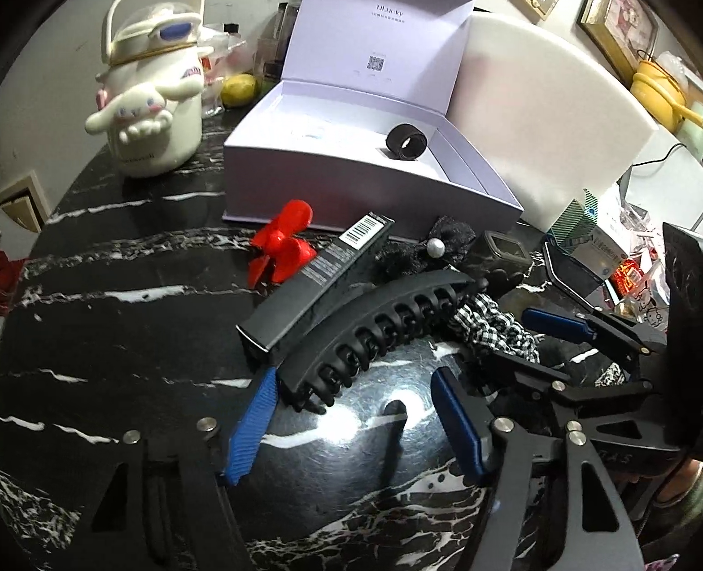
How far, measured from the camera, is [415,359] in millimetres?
149

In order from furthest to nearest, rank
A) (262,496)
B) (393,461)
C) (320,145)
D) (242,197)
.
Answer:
(320,145)
(242,197)
(393,461)
(262,496)

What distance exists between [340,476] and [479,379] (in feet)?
0.332

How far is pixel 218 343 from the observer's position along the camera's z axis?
0.127 meters

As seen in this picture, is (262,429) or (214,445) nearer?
(214,445)

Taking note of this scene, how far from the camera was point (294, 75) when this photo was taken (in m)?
0.267

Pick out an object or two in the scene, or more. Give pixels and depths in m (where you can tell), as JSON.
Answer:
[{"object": "open lilac box", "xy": [336, 182], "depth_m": 0.166}, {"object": "red clip", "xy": [284, 254], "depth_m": 0.139}, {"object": "black marble table", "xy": [107, 335]}, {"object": "pearl", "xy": [436, 247], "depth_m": 0.157}, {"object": "barcode", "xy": [361, 230], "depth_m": 0.164}, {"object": "white cartoon-dog jug", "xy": [152, 106], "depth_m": 0.126}]

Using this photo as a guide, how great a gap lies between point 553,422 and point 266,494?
0.424 feet

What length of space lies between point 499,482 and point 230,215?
20.5cm

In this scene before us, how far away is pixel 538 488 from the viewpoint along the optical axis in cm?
10.5

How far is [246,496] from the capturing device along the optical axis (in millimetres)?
86

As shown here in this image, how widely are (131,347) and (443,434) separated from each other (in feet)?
0.573

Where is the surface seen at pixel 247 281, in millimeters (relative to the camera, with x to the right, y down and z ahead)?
(-61, -3, 154)

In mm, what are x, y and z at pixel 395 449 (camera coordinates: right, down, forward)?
(21, 79, 116)

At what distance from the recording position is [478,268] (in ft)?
0.565

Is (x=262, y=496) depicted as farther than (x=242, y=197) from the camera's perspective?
No

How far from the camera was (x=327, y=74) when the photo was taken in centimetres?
27.1

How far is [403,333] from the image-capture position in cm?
13.3
